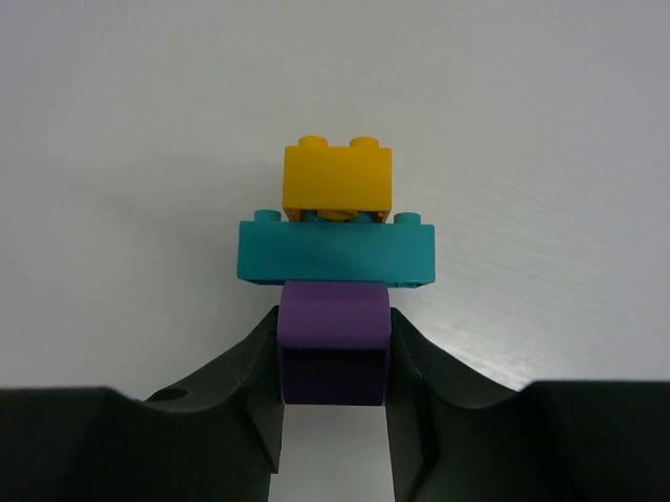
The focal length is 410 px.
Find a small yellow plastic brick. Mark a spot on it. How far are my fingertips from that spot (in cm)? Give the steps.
Where the fingertips would meet: at (334, 318), depth: about 14.9 cm
Small yellow plastic brick: at (338, 182), depth: about 12.2 cm
Forward = object depth - fingertip depth = 12.2 - 14.9 = -2.7 cm
Right of the fingertips: about 0.2 cm
Down from the fingertips: about -4.4 cm
Total distance = sqrt(forward^2 + right^2 + down^2) = sqrt((-2.7)^2 + 0.2^2 + (-4.4)^2) = 5.2 cm
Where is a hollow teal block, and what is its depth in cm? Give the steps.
Pixel: (280, 251)
Opposite edges: (239, 246), (433, 251)
Size in the image = sqrt((433 - 239)^2 + (251 - 246)^2) = 194 px
True size: about 6.3 cm
Distance = focal length * true size / size in the image = 410 * 6.3 / 194 = 13.3 cm
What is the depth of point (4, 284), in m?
0.200
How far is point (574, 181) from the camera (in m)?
0.199
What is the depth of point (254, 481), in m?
0.083
